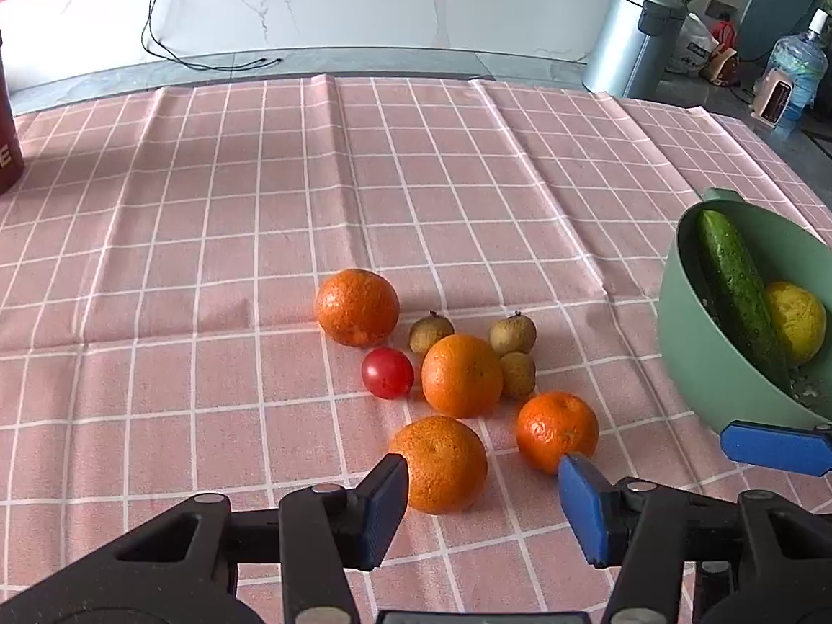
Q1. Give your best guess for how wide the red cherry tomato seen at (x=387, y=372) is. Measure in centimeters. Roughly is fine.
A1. Roughly 3 cm

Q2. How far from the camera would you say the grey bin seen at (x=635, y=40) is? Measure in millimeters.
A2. Roughly 1433 mm

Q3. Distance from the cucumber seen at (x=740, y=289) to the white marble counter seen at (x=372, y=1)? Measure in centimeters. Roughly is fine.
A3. Roughly 156 cm

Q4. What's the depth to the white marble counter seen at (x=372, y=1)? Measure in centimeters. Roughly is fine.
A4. Roughly 141 cm

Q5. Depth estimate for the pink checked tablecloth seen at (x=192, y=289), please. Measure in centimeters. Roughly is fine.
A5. Roughly 31 cm

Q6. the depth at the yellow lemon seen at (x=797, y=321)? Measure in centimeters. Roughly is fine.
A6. Roughly 33 cm

